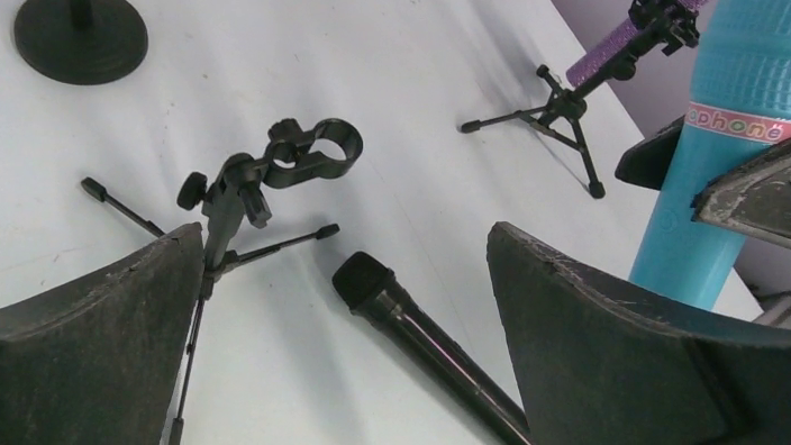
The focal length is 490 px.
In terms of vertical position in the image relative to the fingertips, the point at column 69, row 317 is further down.
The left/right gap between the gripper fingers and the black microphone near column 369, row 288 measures 17 mm to the right.
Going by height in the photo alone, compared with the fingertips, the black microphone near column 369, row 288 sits lower.
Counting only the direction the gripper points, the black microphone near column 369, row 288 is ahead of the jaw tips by 101 mm.
